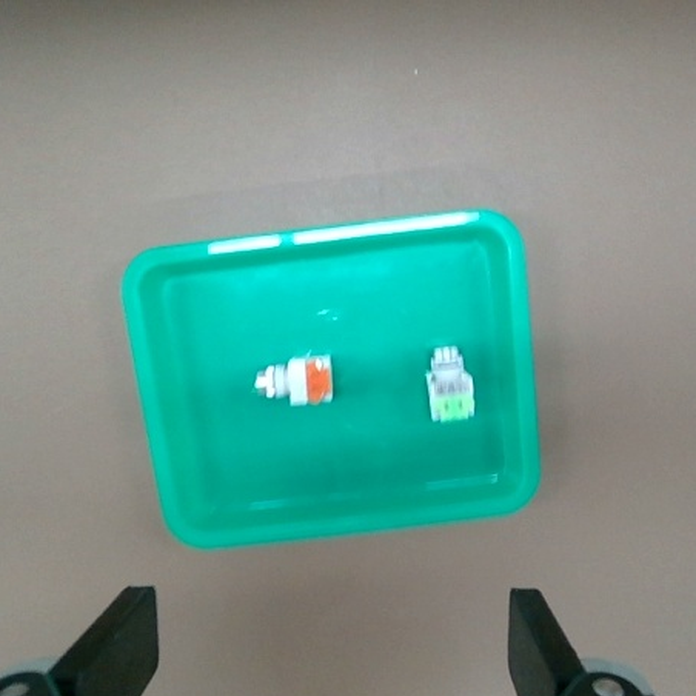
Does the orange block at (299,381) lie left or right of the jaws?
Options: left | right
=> left
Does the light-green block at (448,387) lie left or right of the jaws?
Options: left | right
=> right
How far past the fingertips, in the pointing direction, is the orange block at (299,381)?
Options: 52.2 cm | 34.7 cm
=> 34.7 cm
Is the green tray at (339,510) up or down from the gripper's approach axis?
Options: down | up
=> down
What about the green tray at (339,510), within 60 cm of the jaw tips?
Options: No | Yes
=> Yes
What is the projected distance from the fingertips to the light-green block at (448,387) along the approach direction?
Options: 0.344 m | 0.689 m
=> 0.344 m
